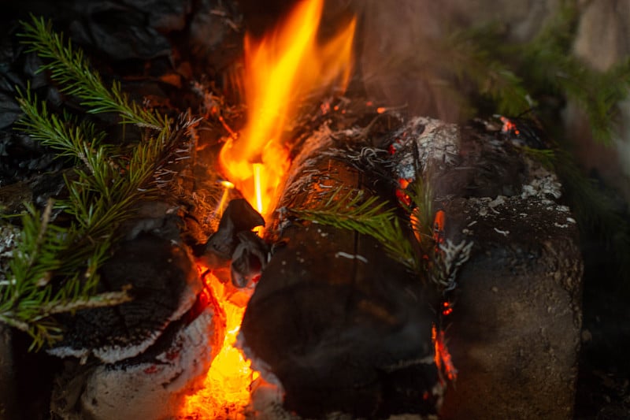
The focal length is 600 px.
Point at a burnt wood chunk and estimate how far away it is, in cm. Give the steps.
Location: (146, 309)
Edge pixels: (61, 356), (185, 250)
Size in pixels = √((185 − 61)² + (356 − 250)²) = 163 px
Actual size ≈ 8.9 cm
Depth = focal length × actual size / size in pixels = 600 × 8.9 / 163 = 32.8 cm
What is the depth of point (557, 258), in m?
0.35
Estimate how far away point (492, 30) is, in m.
0.55
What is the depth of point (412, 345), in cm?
31.8
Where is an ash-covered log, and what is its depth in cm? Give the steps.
Location: (341, 308)
Edge pixels: (303, 147), (374, 417)
Size in pixels = √((374 − 303)² + (417 − 147)²) = 279 px
Actual size ≈ 14.8 cm
Depth = focal length × actual size / size in pixels = 600 × 14.8 / 279 = 31.8 cm
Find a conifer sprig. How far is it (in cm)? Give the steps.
Location: (83, 76)
Edge pixels: (21, 24), (160, 129)
Size in pixels = √((160 − 21)² + (129 − 24)²) = 174 px
Actual size ≈ 11.5 cm
Depth = focal length × actual size / size in pixels = 600 × 11.5 / 174 = 39.7 cm
